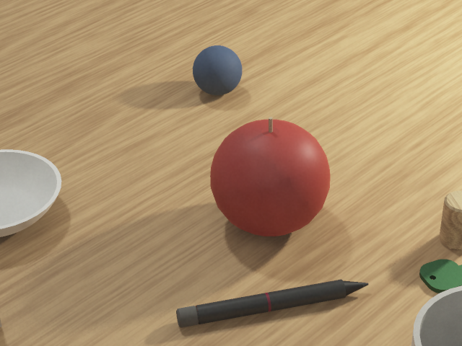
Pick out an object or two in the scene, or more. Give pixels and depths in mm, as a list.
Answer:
- marker (266, 302): 597 mm

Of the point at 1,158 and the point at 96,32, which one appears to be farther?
the point at 96,32

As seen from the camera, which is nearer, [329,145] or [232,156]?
[232,156]

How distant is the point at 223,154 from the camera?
2.084 ft

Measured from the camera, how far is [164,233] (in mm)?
667

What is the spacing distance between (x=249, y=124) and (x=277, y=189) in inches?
2.18

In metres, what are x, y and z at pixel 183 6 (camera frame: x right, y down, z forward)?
(-0.044, -0.157, 0.937)

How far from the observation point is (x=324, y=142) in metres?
0.75

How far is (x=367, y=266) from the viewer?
637 mm

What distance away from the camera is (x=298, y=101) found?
0.80m

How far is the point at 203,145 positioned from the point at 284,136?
13.1cm

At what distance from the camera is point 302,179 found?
2.035 ft

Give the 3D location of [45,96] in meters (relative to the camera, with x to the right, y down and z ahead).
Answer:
(-0.150, -0.062, 0.810)

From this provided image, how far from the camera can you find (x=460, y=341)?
1.691 ft

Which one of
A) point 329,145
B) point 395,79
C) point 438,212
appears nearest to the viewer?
point 438,212

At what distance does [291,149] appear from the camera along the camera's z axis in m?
0.62

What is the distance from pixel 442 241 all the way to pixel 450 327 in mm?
150

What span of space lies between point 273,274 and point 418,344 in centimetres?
17.8
